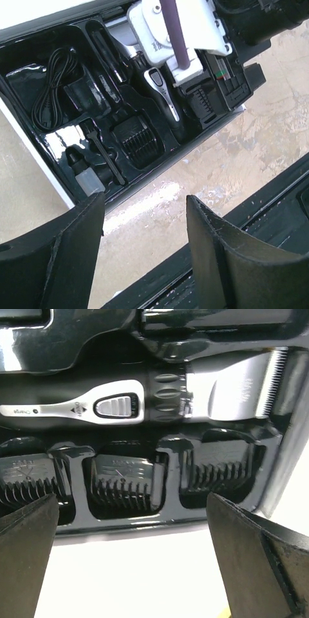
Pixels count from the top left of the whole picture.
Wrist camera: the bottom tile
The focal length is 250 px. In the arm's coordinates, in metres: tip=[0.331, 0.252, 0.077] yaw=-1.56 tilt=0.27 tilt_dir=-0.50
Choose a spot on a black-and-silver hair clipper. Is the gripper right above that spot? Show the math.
Black-and-silver hair clipper: at (110, 406)
Where the gripper would land: (129, 481)
Error right in the image: about -0.009 m
Error up in the image: about 0.052 m
Image right, in the arm's axes = (cos(yaw), sin(yaw)) = (cos(-1.56), sin(-1.56)) = (0.011, -1.000)
Image up, in the arm's axes = (-sin(yaw), cos(yaw)) = (1.000, 0.011)
Move = error right * image right + error up * image up = -0.009 * (0.011, -1.000) + 0.052 * (1.000, 0.011) = (0.052, 0.010) m
Target = tip + move = (0.331, 0.252) + (0.052, 0.010) = (0.383, 0.262) m
Distance to move = sqrt(0.052^2 + 0.010^2) = 0.053 m
Lined up (within 0.02 m)? 0.053 >= 0.02, so no
